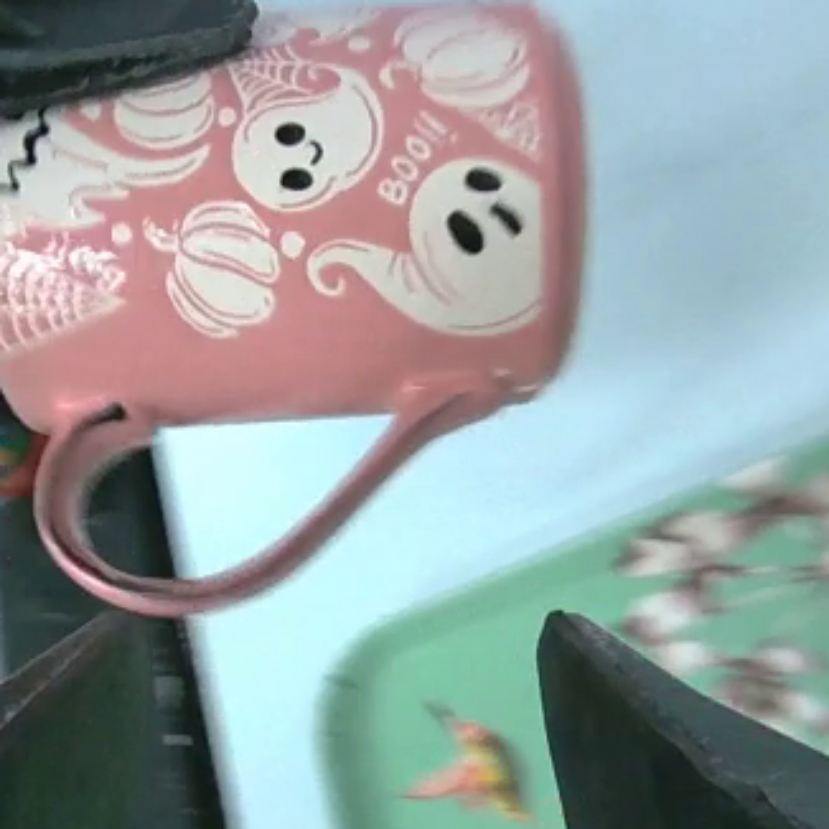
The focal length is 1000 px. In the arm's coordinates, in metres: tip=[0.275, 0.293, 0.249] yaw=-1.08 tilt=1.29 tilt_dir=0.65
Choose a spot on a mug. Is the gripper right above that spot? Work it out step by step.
Mug: pixel (286, 199)
Going straight down, the gripper lands at: (670, 777)
Offset right in the image: about -0.008 m
Offset up in the image: about 0.080 m
Image right, in the arm's axes = (cos(yaw), sin(yaw)) = (cos(-1.08), sin(-1.08)) = (0.471, -0.882)
Image up, in the arm's axes = (-sin(yaw), cos(yaw)) = (0.882, 0.471)
Move = offset right * image right + offset up * image up = -0.008 * (0.471, -0.882) + 0.080 * (0.882, 0.471) = (0.067, 0.045) m
Goal = tip + move = (0.275, 0.293) + (0.067, 0.045) = (0.342, 0.338) m
Distance to move = sqrt(0.067^2 + 0.045^2) = 0.081 m
Lined up (within 0.02 m)? 0.081 >= 0.02, so no
